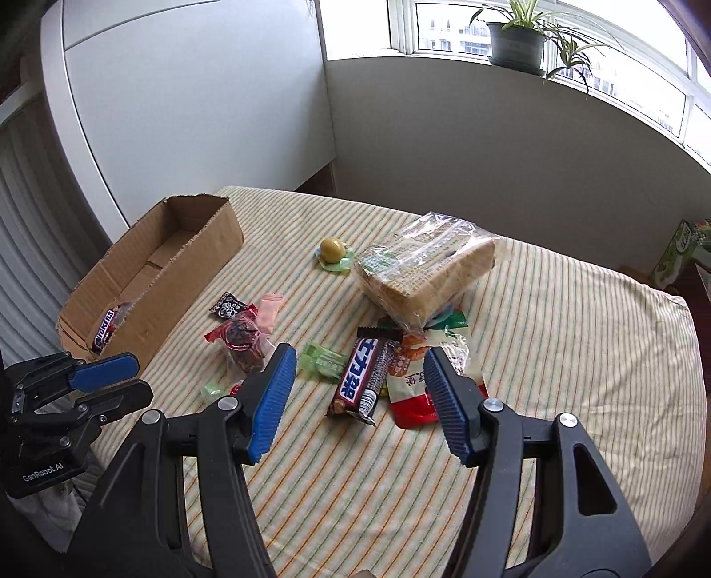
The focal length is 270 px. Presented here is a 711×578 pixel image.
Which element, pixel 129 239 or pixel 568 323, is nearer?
pixel 568 323

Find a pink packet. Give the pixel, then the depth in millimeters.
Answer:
[271,306], 248 millimeters

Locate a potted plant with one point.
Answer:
(517, 40)

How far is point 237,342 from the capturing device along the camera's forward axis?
0.188m

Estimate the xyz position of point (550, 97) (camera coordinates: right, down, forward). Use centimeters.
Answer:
(43.3, -41.3, 39.2)

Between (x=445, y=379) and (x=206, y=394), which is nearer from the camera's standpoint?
(x=445, y=379)

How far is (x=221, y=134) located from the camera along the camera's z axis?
1.372ft

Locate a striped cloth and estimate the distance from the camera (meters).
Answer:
[555, 334], 0.198 meters

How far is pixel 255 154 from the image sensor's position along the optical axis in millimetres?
513

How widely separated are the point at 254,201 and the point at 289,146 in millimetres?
293

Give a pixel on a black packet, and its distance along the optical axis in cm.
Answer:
(229, 306), 24.7 cm

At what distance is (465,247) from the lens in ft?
0.659

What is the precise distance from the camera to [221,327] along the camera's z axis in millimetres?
205

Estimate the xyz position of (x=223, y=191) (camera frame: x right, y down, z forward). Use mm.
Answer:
(-244, -162, 436)

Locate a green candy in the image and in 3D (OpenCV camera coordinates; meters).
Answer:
(321,361), at (-0.028, 0.062, 0.204)

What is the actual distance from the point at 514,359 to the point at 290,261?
0.790 feet

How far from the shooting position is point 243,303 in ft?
0.824

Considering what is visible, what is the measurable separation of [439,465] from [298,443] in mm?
98

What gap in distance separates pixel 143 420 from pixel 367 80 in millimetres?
768

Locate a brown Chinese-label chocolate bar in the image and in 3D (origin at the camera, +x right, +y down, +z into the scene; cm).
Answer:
[360, 378], at (0.2, 6.5, 17.6)

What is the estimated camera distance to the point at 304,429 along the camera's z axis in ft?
0.562

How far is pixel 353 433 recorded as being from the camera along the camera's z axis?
168 millimetres

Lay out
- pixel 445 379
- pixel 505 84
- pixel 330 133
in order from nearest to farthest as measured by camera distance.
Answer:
pixel 445 379, pixel 505 84, pixel 330 133
